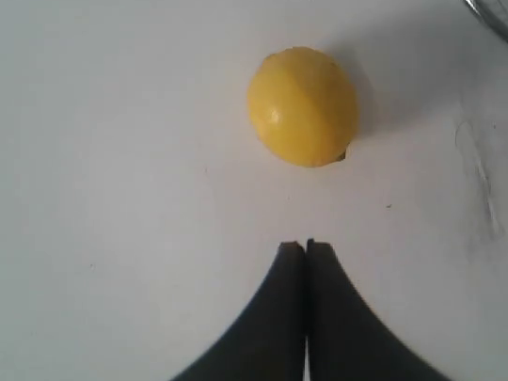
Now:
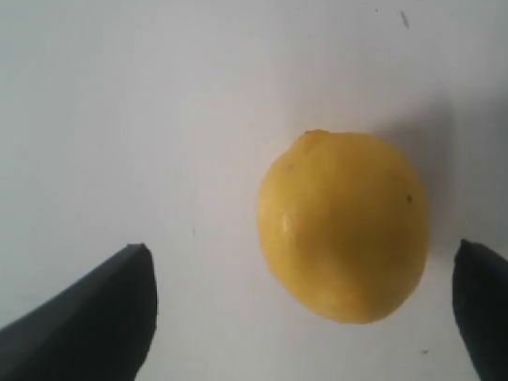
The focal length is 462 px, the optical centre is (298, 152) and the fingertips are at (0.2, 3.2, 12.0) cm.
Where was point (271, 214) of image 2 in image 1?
[259, 96]
